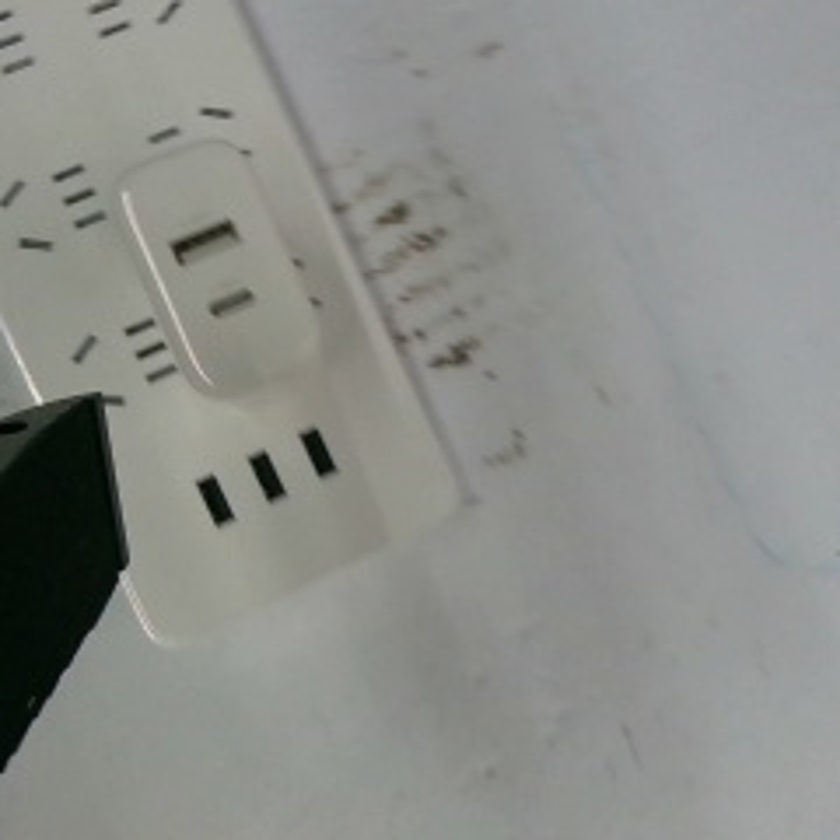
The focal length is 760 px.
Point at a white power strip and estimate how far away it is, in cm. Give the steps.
Location: (103, 148)
Opposite edges: (1, 327), (315, 182)
Apparent size = √((315 - 1)² + (327 - 182)²) = 346 px
Real size ≈ 8.5 cm
Depth = focal length · real size / apparent size = 760 · 8.5 / 346 = 18.7 cm
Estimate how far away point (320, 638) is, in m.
0.22
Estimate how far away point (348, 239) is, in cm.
22.4
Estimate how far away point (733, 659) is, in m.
0.24
